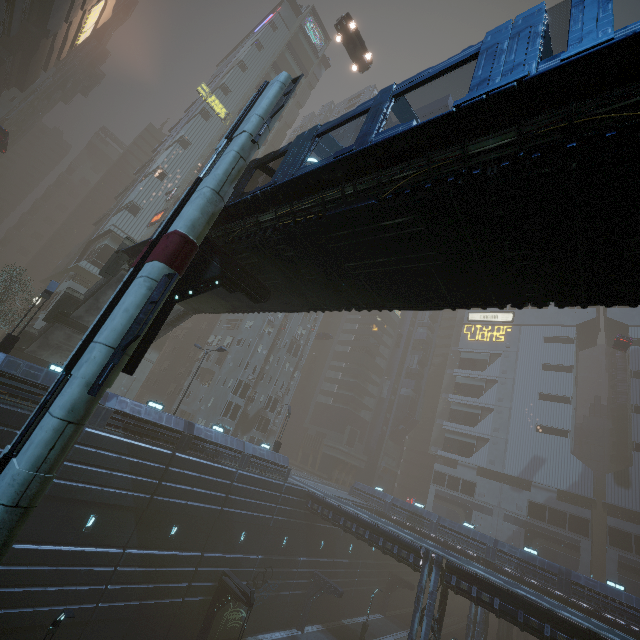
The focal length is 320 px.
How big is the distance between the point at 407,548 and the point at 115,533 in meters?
20.6

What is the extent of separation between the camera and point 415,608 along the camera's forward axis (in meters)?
22.8

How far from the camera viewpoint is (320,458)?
59.8 metres

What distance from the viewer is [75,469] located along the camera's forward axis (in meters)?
18.1

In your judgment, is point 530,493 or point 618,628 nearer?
point 618,628

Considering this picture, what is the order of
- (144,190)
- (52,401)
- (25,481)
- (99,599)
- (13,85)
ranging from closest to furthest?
(25,481)
(52,401)
(99,599)
(144,190)
(13,85)

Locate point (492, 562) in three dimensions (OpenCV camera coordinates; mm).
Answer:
(18732, 26334, 34750)

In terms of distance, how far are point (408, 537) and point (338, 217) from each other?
26.5 meters

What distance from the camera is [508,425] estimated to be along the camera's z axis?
60.2 meters

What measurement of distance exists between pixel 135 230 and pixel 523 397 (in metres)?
70.0

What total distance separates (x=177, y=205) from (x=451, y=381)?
74.8 m

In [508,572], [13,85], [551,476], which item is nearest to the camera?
[508,572]

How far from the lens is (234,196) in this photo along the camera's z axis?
11.8 metres

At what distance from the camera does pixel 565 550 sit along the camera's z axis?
47688 millimetres

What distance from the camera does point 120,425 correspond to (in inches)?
794

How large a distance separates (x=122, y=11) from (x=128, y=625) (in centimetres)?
10981

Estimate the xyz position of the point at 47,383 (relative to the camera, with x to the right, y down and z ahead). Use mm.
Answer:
(-15035, 3504, 17656)

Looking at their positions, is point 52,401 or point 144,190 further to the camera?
point 144,190

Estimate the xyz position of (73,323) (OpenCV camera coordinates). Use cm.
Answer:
(-1604, 23, 2083)

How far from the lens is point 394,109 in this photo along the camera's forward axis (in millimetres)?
9344

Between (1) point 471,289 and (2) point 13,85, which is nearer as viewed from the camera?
(1) point 471,289

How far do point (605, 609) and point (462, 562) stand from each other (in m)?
16.1

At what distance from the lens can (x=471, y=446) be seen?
6256 centimetres
